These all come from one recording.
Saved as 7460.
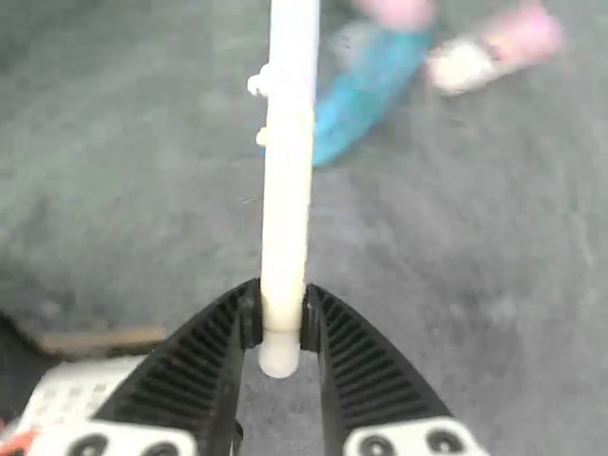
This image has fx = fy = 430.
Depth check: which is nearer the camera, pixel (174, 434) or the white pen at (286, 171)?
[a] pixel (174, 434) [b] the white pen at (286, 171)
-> a
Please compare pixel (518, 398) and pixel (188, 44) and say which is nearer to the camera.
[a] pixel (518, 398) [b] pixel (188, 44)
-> b
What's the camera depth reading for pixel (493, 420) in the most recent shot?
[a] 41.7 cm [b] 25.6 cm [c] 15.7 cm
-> b
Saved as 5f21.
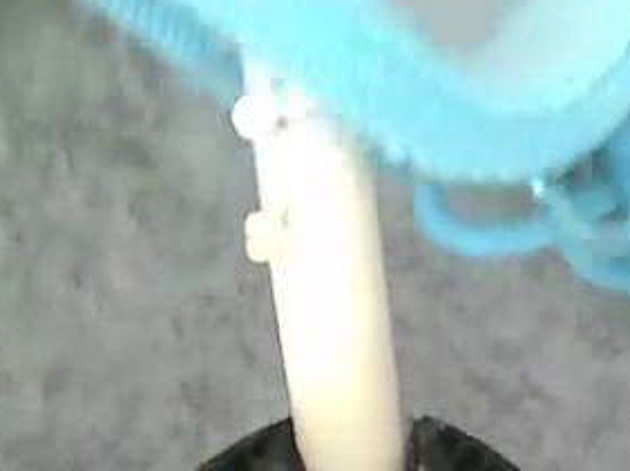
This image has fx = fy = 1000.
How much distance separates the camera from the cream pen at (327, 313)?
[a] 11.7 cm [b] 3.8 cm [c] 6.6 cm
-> a
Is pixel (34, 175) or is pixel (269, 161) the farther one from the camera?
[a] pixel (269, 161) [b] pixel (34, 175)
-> b
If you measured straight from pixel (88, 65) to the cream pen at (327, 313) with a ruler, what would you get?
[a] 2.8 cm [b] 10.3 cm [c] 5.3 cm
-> b
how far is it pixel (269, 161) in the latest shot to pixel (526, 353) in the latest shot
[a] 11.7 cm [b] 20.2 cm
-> a
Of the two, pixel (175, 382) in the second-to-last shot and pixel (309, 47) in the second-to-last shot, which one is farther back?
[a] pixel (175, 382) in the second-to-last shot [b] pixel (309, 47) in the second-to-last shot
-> b
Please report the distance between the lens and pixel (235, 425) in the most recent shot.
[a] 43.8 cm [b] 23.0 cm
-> b
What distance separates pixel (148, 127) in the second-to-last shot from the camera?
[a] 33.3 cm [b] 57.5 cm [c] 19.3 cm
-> c
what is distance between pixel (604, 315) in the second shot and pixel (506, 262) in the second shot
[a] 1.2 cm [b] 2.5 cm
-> b
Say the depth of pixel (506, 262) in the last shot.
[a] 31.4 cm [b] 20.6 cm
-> b
